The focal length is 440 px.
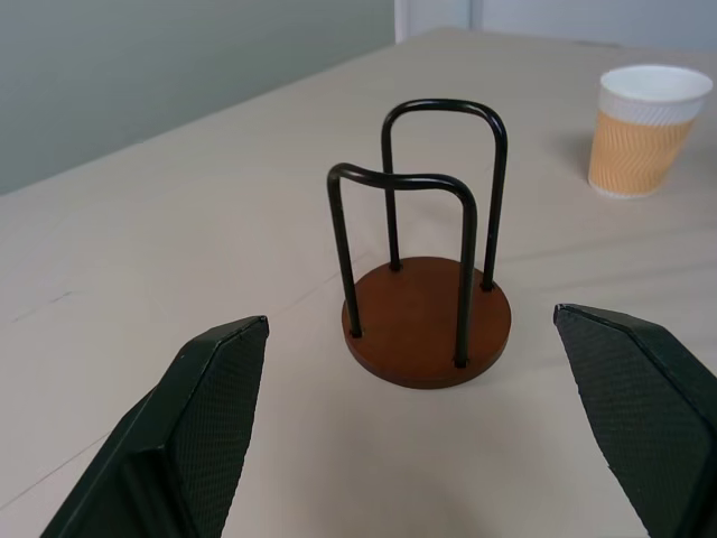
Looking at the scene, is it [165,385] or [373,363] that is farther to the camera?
[373,363]

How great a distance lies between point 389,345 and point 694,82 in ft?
0.97

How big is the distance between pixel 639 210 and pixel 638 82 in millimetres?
98

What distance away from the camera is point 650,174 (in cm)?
33.4

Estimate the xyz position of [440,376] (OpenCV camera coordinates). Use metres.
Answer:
(0.044, 0.056, 0.237)

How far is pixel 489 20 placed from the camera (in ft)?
2.73

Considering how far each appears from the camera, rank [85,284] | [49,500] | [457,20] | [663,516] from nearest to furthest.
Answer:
[663,516]
[49,500]
[85,284]
[457,20]

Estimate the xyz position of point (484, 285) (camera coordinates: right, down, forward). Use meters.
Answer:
(0.078, 0.009, 0.274)

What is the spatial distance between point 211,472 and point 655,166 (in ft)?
1.23

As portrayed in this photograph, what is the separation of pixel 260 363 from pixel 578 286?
251 mm

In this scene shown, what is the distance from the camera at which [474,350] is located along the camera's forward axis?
24.5 cm

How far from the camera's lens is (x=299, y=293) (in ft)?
1.02

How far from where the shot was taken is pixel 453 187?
6.49 inches

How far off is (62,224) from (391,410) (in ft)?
1.24

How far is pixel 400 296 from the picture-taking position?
0.28m

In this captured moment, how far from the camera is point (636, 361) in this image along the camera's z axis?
0.243ft

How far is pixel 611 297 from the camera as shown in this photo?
0.913 ft

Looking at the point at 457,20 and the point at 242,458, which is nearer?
the point at 242,458

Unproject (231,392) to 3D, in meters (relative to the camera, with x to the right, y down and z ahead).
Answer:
(-0.023, 0.022, 0.080)

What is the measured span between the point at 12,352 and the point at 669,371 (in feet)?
1.22

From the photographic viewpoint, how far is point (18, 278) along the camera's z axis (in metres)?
0.36

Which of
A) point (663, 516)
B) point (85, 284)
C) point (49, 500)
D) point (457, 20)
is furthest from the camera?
point (457, 20)
